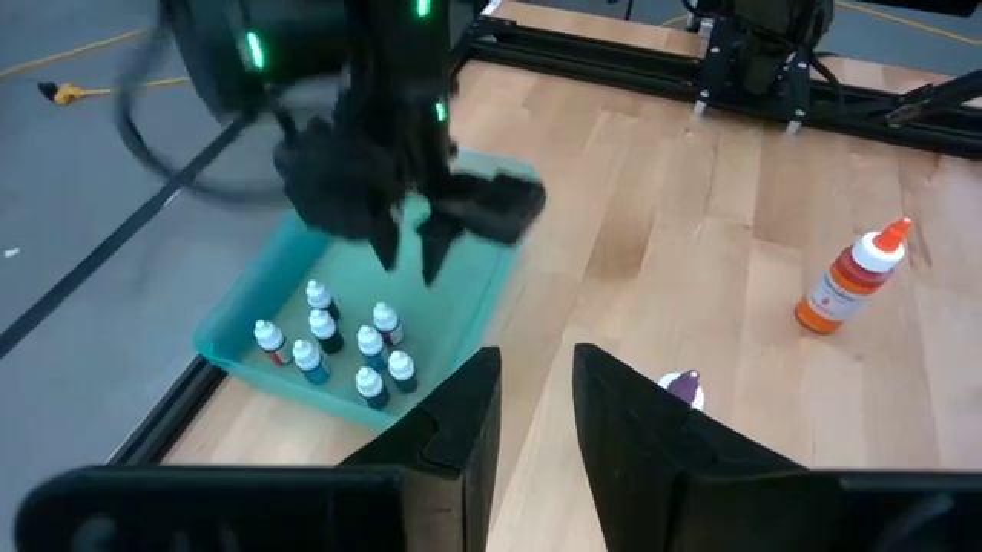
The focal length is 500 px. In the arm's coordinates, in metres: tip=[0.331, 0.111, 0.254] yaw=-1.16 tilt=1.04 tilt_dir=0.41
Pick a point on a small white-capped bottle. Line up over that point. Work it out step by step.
Small white-capped bottle: at (384, 313)
Spot straight below the gripper: below the picture
Gap right in the picture ~ -0.098 m
Gap up in the picture ~ 0.171 m
Picture right, in the arm's axes = (cos(yaw), sin(yaw)) = (cos(-1.16), sin(-1.16)) = (0.399, -0.917)
Picture up, in the arm's axes = (-sin(yaw), cos(yaw)) = (0.917, 0.399)
Move = gap right * picture right + gap up * picture up = -0.098 * (0.399, -0.917) + 0.171 * (0.917, 0.399) = (0.118, 0.158) m
New position = tip + move = (0.331, 0.111) + (0.118, 0.158) = (0.449, 0.269) m
Distance to move = sqrt(0.118**2 + 0.158**2) = 0.197 m
Lined up before moving (within 0.02 m)? 0.197 >= 0.02, so no
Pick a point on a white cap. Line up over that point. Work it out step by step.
White cap: at (365, 377)
Spot straight below the gripper: below the picture
Gap right in the picture ~ -0.103 m
Gap up in the picture ~ 0.115 m
Picture right, in the arm's axes = (cos(yaw), sin(yaw)) = (cos(-1.16), sin(-1.16)) = (0.399, -0.917)
Picture up, in the arm's axes = (-sin(yaw), cos(yaw)) = (0.917, 0.399)
Move = gap right * picture right + gap up * picture up = -0.103 * (0.399, -0.917) + 0.115 * (0.917, 0.399) = (0.064, 0.140) m
New position = tip + move = (0.331, 0.111) + (0.064, 0.140) = (0.395, 0.251) m
Distance to move = sqrt(0.064**2 + 0.140**2) = 0.154 m
Lined up before moving (within 0.02 m)? 0.154 >= 0.02, so no
